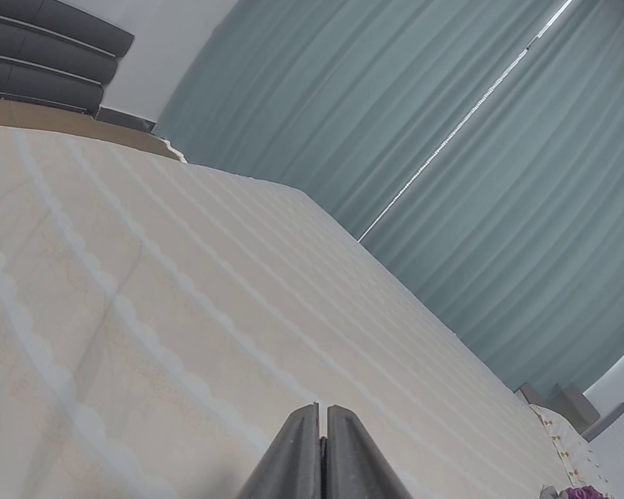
Depth reading at the spot at pixel (432, 398)?
A. 42.3 cm
B. 74.3 cm
A.
Based on this photo, what's the distance between the spot at pixel (432, 398) and the spot at pixel (563, 147)?
A. 45.9 cm
B. 81.8 cm
C. 259.5 cm
D. 145.7 cm
D.
the camera and the spot at pixel (563, 147) more than 50 cm apart?
A. Yes
B. No
A.
Which is at a greater distance from the camera, the spot at pixel (85, 223) or the spot at pixel (129, 488)?
A. the spot at pixel (85, 223)
B. the spot at pixel (129, 488)
A.
Is the spot at pixel (281, 167) nearer the camera than the spot at pixel (160, 265), or is it the reverse?
A. the spot at pixel (281, 167)
B. the spot at pixel (160, 265)
B.
